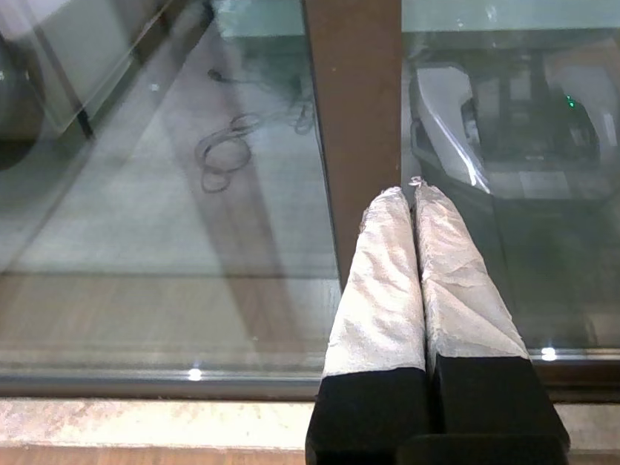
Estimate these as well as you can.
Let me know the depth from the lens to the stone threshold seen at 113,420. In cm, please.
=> 99.4
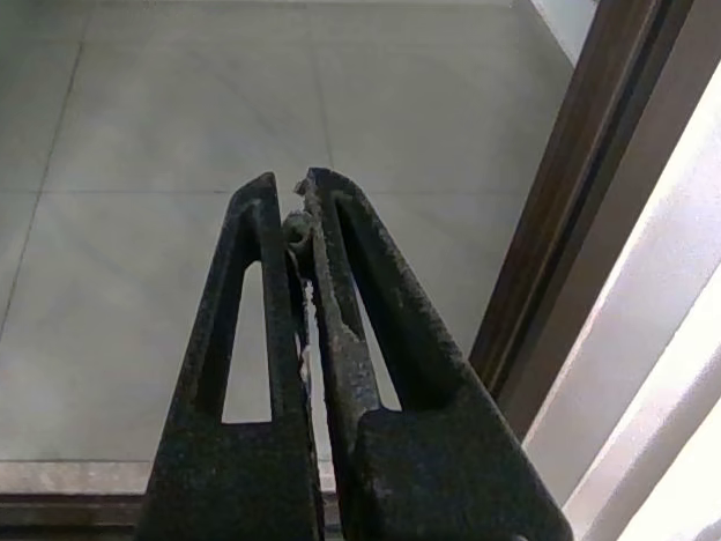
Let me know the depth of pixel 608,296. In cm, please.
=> 74.4
